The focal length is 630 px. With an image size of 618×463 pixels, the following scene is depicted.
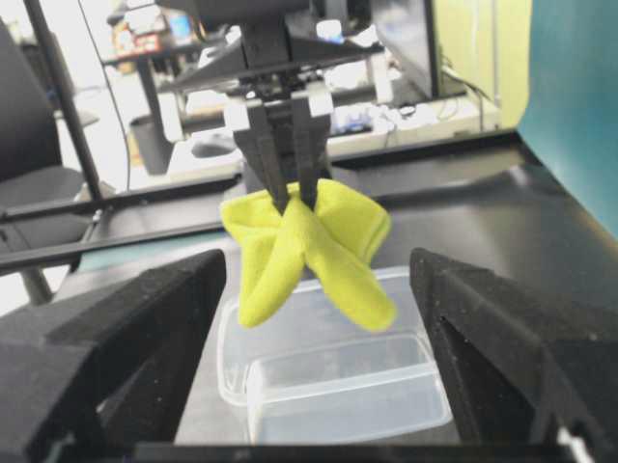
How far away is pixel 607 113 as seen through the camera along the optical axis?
683 millimetres

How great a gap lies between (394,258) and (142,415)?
0.611m

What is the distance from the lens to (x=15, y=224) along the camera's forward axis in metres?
1.005

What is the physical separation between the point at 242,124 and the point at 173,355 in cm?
22.8

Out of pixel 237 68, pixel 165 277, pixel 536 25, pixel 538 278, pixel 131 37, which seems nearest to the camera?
pixel 165 277

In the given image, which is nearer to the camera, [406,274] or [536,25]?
[406,274]

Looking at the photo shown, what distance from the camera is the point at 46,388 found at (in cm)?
8.0

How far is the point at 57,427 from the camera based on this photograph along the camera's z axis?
0.260ft

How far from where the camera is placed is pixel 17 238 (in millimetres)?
1072

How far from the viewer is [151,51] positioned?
6.856 feet

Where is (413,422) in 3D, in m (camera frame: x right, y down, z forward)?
(0.085, 0.143, 0.490)

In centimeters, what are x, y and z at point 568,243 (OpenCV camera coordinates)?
(29.0, 0.3, 69.3)

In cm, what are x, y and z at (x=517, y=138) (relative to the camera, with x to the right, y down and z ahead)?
(32.1, -15.5, 95.1)

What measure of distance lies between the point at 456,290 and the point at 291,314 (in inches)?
19.32

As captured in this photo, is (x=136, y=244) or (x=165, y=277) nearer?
(x=165, y=277)

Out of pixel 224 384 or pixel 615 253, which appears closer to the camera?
pixel 224 384

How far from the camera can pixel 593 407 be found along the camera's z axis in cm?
7.7

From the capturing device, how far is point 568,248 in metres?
0.685

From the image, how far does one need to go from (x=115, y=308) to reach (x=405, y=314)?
51.6 centimetres

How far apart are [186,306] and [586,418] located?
3.02 inches

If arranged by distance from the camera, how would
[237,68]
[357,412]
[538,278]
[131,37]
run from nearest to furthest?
[237,68] < [357,412] < [538,278] < [131,37]

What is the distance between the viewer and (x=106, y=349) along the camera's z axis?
0.089m

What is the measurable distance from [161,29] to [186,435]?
5.994 ft
